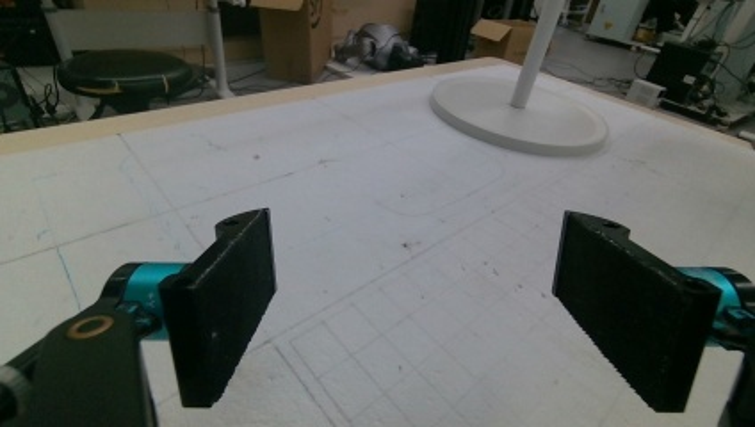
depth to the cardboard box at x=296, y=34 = 222.2 cm
